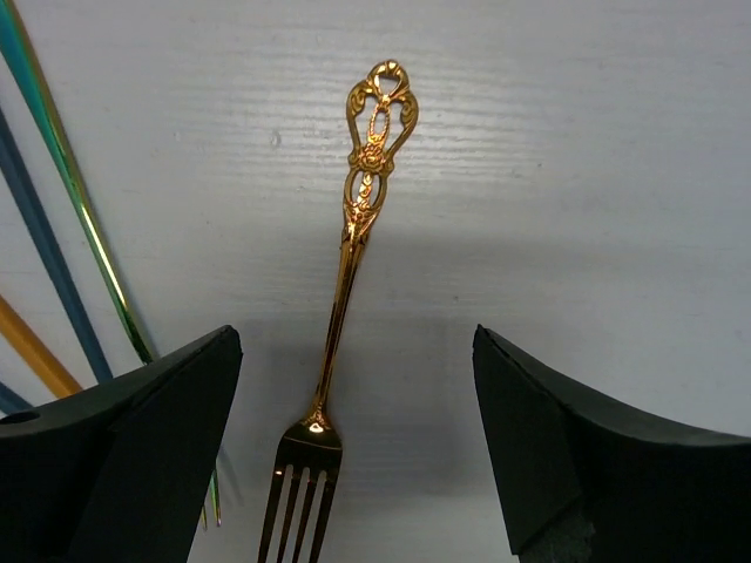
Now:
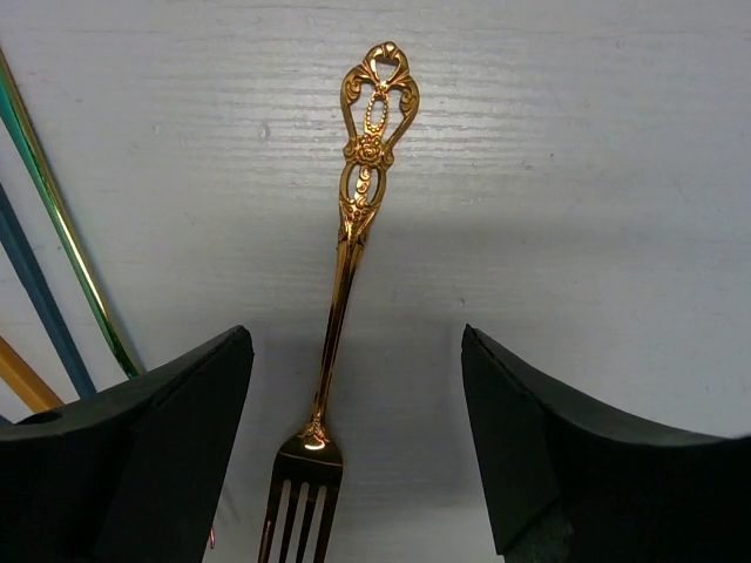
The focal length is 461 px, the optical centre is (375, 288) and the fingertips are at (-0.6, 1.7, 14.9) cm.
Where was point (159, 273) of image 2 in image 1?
[175, 268]
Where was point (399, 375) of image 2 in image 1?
[397, 368]
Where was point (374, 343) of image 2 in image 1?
[373, 338]
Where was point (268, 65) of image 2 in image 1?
[280, 78]
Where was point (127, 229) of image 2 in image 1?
[147, 226]
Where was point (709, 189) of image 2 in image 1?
[686, 200]
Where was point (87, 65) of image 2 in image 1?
[115, 76]
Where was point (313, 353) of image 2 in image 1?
[317, 345]
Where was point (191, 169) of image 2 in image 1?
[208, 172]
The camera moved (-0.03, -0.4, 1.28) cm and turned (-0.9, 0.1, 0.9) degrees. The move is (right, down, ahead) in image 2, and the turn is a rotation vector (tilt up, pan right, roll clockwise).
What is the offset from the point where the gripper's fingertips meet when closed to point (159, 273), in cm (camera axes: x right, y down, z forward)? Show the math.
Match in image 1: (175, 268)
Lens distortion: small
Corrected for the turn = (175, 268) rotated by (0.9, -0.1, -0.9) degrees = (174, 264)
Shift in x = 174 - 159 = 15 px
Pixels from centre = 174 - 375 = -201 px
Depth = (focal length × move right - pixels from centre × move ahead) / shift = (461 × (-0.03) - (-201) × 1.28) / 15 = (-13.83 - (-257.28)) / 15 = 243.45 / 15 = 16.2 cm
Right of the camera = (x - centre x) × depth / focal length = (159 - 375) × 16.2 / 461 = -7.6 cm
Down from the camera = (y - centre y) × depth / focal length = (273 - 288) × 16.2 / 461 = -0.5 cm
From the fingertips = (right, down, depth) - fingertips = (-7.6, -0.5, 16.2) - (-0.6, 1.7, 14.9) = (-7.0, -2.2, 1.3) cm
Between the fingers? no
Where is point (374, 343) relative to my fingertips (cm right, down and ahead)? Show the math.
Match in image 1: (373, 338)
Lens distortion: small, but the parallax is too slight for a reliable depth
Depth by eye ≈ 16.9 cm
Right of the camera = (x - centre x) × depth / focal length = (374 - 375) × 16.9 / 461 = 0.0 cm
Down from the camera = (y - centre y) × depth / focal length = (343 - 288) × 16.9 / 461 = 2.0 cm
From the fingertips = (right, down, depth) - fingertips = (0.0, 2.0, 16.9) - (-0.6, 1.7, 14.9) = (0.6, 0.3, 2.0) cm
Between the fingers? maybe
